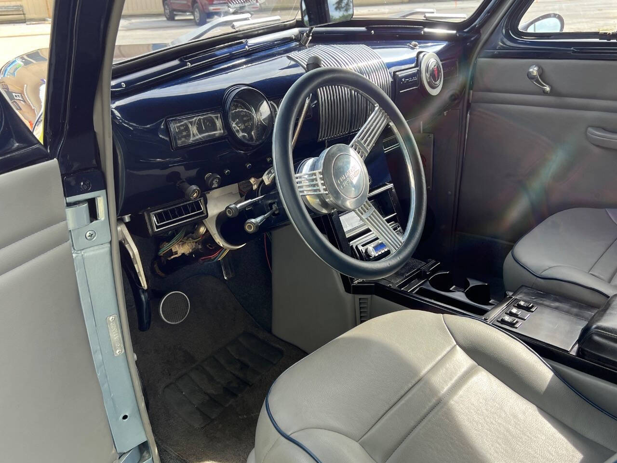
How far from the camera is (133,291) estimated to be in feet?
5.26

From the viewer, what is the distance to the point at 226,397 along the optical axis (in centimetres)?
188

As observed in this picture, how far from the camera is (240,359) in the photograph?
2.04m

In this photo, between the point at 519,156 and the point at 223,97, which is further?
the point at 519,156

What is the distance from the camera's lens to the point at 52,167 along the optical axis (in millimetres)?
906

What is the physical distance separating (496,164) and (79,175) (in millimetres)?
1855

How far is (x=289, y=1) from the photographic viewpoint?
177 cm

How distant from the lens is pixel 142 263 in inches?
78.4

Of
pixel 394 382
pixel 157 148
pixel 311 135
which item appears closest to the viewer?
pixel 394 382

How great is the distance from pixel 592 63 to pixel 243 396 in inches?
69.6

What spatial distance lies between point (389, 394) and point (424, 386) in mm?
72

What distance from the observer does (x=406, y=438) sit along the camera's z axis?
98 cm

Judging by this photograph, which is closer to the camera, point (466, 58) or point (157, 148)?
point (157, 148)

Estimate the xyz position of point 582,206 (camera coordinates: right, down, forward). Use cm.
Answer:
(109, -10, 215)

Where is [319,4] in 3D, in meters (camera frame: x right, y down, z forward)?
(0.03, -0.70, 1.66)

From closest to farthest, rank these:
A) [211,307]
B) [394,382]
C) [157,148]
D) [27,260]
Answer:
[27,260] → [394,382] → [157,148] → [211,307]

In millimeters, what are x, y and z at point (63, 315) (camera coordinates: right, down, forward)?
(-446, 153, 983)

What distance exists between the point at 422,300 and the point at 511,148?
40.8 inches

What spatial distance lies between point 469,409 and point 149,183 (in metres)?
0.91

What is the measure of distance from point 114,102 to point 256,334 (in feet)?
3.76

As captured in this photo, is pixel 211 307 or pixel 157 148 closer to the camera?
pixel 157 148

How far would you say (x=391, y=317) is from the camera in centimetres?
125

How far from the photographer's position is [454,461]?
92cm
